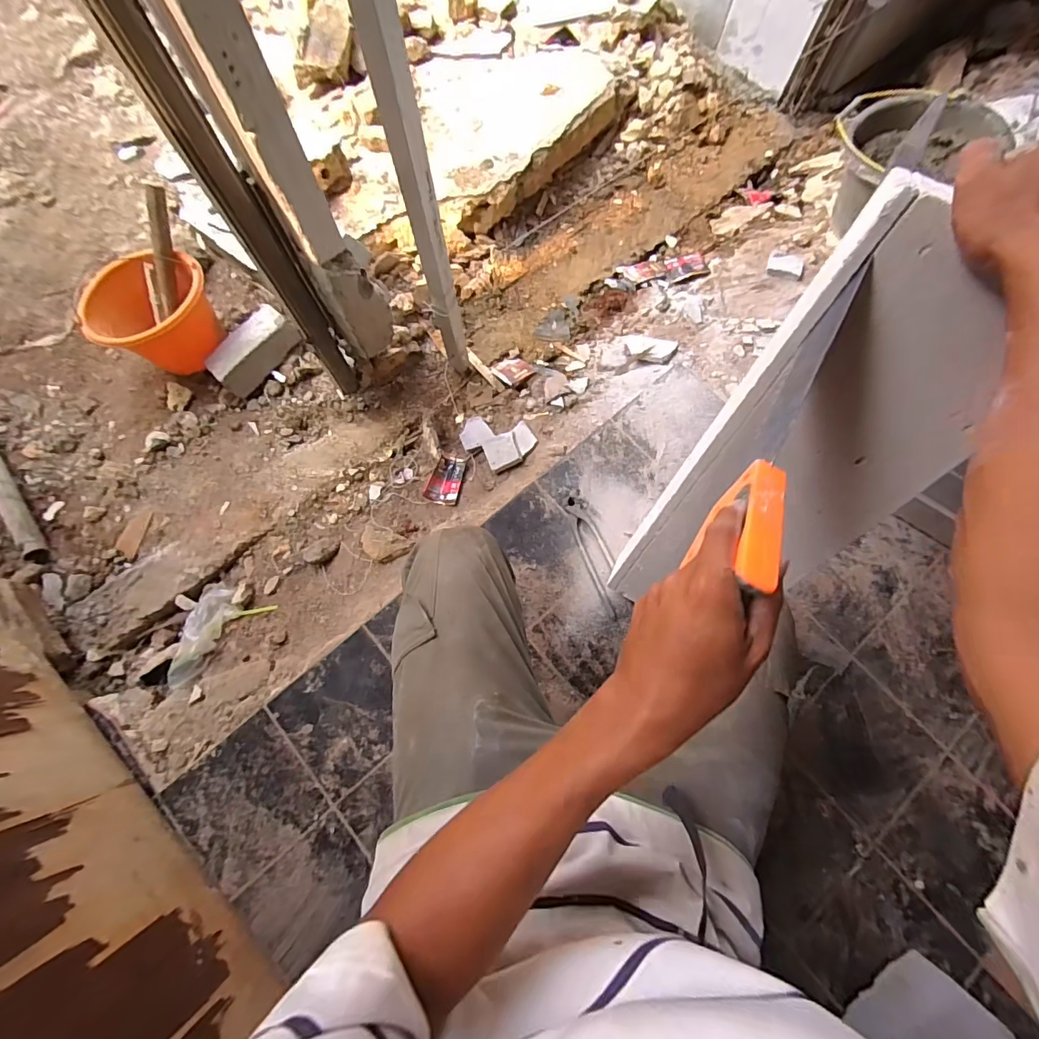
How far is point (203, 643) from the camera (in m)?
0.902
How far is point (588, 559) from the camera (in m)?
0.831
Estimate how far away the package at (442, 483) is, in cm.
98.9
